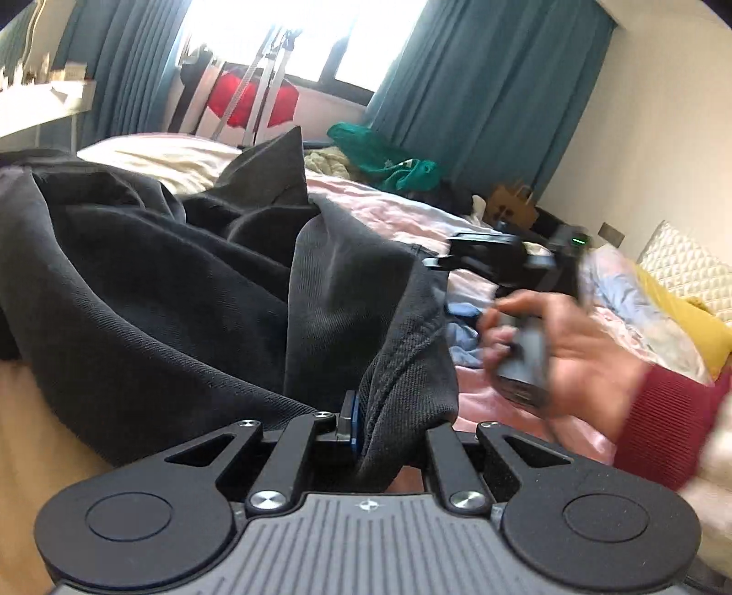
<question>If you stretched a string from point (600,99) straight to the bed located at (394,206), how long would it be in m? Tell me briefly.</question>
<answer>Straight-line distance, point (600,99) to the bed located at (394,206): 2.14 meters.</answer>
